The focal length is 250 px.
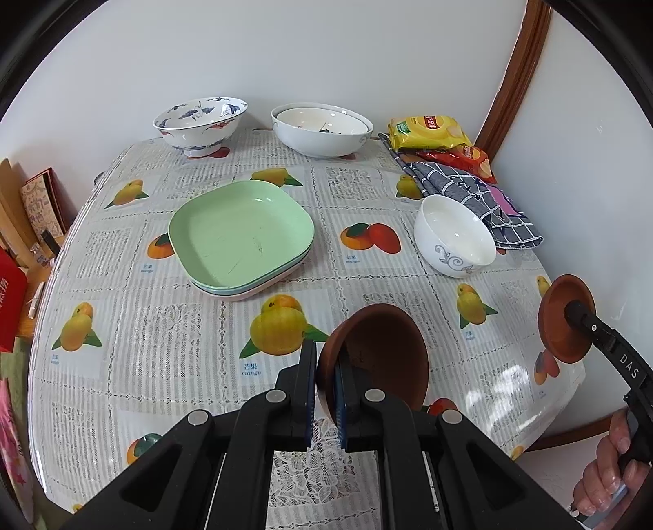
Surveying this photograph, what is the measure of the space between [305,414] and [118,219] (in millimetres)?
380

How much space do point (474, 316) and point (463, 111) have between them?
0.607 meters

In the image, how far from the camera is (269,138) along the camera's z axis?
45.0 cm

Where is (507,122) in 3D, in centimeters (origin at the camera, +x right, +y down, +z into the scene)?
(54.0, -47.5, 46.7)

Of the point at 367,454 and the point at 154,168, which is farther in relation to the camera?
the point at 154,168

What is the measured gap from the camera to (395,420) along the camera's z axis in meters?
0.063

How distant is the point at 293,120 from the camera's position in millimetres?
439

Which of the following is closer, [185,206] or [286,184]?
[185,206]

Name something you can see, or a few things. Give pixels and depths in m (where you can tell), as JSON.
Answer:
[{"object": "brown bowl", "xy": [379, 358], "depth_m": 0.131}, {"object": "blue-patterned bowl", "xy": [200, 122]}, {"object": "small white bowl", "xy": [455, 234], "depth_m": 0.324}, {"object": "table", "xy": [171, 326], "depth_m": 0.213}, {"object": "folded grey checked cloth", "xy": [469, 191]}, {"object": "large white bowl", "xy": [322, 128]}]

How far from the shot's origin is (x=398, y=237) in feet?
1.094

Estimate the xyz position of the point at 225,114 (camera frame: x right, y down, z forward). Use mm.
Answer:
(-200, -348, 402)

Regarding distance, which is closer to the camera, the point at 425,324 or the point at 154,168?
the point at 425,324

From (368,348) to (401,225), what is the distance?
0.866 feet

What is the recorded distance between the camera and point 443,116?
0.432 metres

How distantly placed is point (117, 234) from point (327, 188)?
12.67 inches

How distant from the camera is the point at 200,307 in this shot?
0.230 m

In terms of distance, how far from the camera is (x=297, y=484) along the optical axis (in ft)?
0.515

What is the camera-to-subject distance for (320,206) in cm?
34.2
